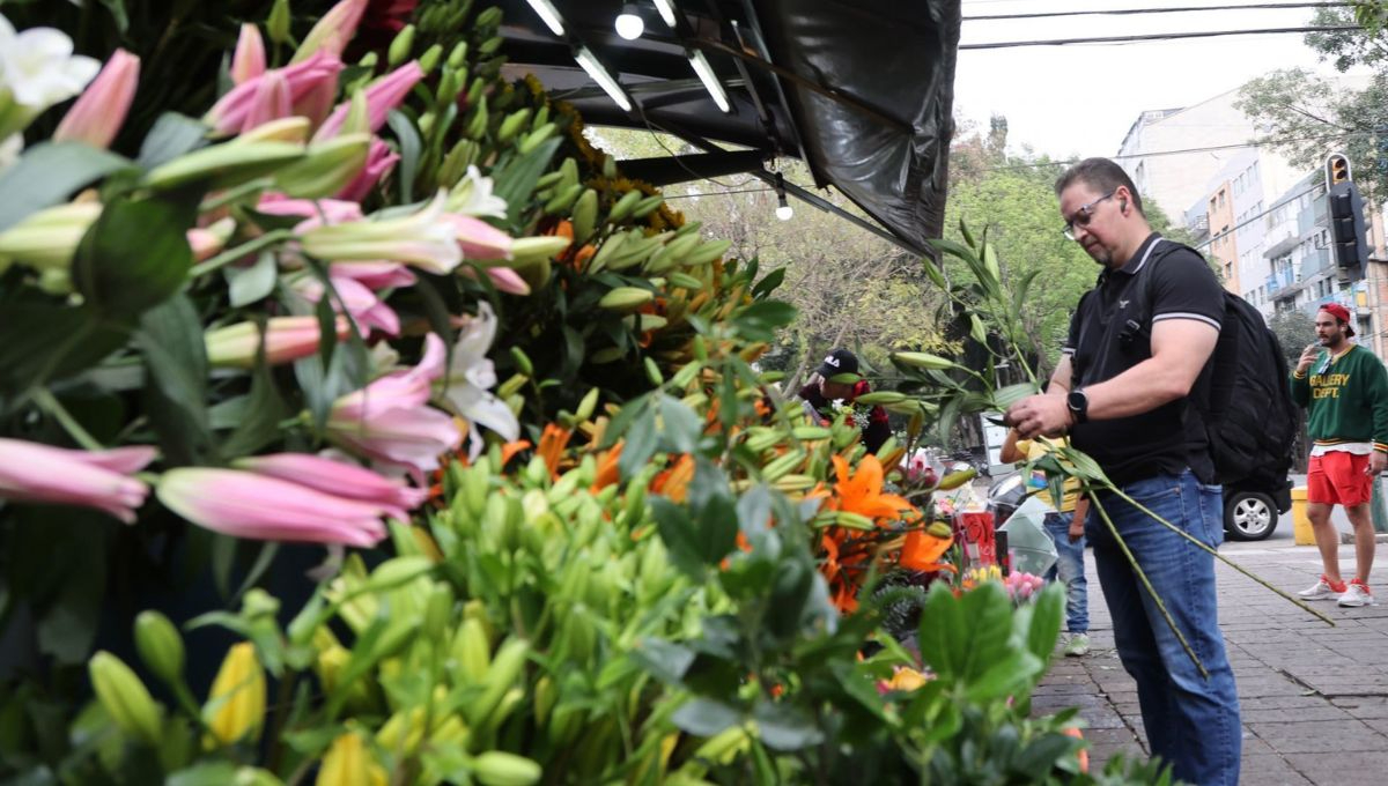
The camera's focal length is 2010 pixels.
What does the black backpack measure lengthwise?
2.0 feet

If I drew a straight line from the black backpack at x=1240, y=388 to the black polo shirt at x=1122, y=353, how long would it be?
0.9 feet

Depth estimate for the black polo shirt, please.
14.5 feet

